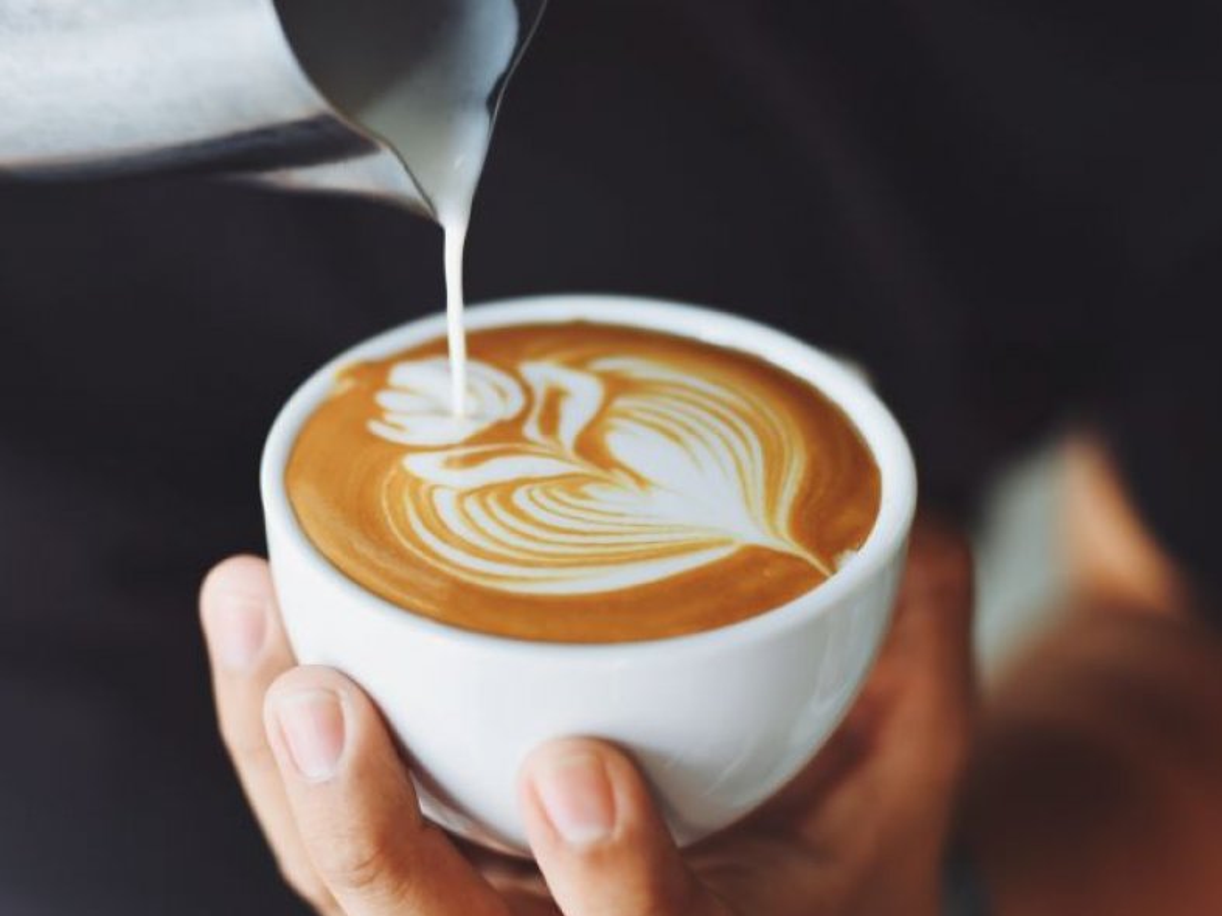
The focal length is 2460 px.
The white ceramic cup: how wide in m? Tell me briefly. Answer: Around 0.090 metres across.
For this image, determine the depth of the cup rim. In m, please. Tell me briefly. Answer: 0.453 metres from the camera.
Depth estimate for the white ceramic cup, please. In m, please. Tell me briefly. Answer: 0.361 metres from the camera.
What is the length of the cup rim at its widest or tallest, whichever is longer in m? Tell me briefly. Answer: Roughly 0.111 metres.
